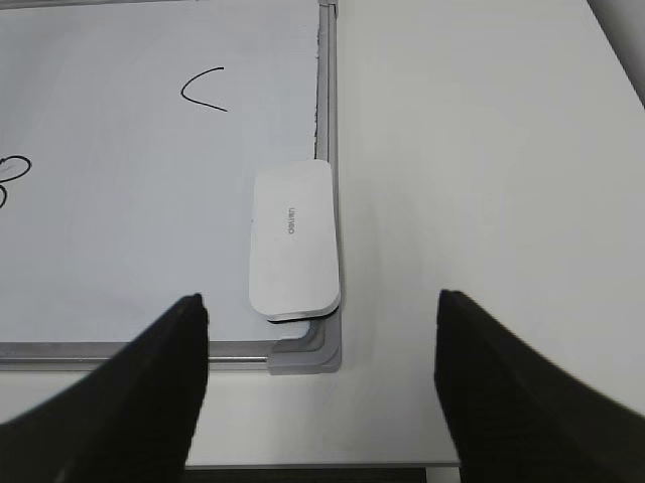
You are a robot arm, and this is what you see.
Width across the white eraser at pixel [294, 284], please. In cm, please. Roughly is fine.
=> Around 6 cm, I'd say.
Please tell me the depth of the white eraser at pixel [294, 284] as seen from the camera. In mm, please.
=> Approximately 318 mm.
